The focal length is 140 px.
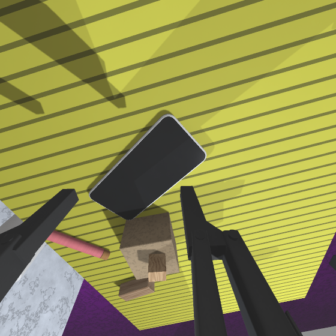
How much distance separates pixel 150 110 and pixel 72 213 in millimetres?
197

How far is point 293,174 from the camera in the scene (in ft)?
0.712

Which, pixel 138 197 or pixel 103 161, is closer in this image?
pixel 103 161

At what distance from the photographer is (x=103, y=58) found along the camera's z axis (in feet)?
0.448

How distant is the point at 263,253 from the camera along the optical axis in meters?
0.311

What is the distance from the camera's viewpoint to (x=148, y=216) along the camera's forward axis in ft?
0.763

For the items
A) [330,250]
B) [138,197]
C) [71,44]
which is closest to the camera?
[71,44]

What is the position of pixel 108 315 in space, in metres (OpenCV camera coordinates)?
(-0.747, 1.844, 1.792)

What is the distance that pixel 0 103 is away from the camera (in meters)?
0.148

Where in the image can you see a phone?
[148,168]

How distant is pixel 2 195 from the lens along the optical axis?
199 mm

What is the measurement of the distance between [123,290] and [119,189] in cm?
26.4

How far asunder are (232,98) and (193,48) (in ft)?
0.215

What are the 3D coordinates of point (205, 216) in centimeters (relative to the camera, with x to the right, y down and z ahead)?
(6.4, 8.3, 24.5)

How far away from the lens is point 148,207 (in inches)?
8.96

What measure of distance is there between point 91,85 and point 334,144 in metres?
0.316

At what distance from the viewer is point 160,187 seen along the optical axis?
0.201 metres

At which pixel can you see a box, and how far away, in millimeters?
(148, 242), 192 millimeters

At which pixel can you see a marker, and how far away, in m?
(79, 244), 0.239 m

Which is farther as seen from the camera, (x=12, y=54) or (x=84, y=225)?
(x=84, y=225)

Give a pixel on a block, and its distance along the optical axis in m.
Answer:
[156, 268], 0.186 m
